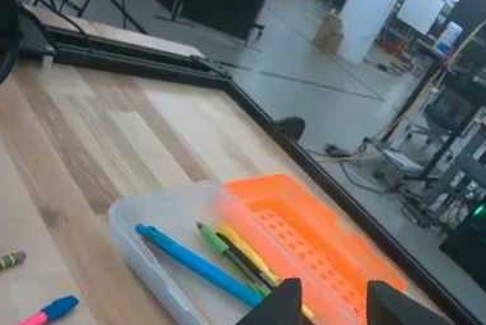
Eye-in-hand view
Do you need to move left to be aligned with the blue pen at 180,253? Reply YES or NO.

YES.

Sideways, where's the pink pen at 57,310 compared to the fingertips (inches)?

6.8 in to the left.

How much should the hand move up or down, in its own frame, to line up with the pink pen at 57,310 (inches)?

3.8 in down.

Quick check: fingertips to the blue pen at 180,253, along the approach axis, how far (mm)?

241 mm.

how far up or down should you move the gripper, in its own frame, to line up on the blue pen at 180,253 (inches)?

3.9 in down.

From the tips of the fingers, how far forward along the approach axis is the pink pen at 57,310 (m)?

0.146 m.

